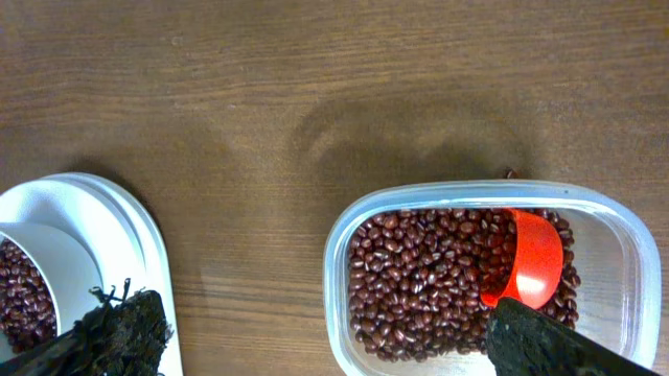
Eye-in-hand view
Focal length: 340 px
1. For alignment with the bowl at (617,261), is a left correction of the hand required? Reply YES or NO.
NO.
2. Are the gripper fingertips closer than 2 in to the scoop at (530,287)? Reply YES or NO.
NO.
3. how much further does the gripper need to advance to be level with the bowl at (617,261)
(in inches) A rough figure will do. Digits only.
3
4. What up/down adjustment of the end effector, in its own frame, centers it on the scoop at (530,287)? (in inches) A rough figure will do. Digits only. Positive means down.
2
